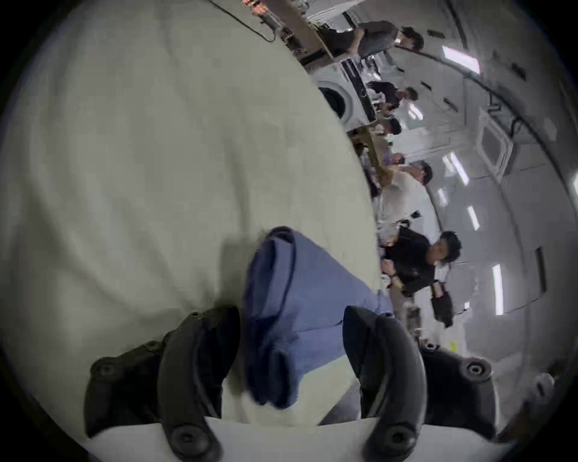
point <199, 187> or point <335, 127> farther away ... point <335, 127>
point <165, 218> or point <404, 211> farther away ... point <404, 211>
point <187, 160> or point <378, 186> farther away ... point <378, 186>
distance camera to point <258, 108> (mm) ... 167
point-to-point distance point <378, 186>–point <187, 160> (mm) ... 1763
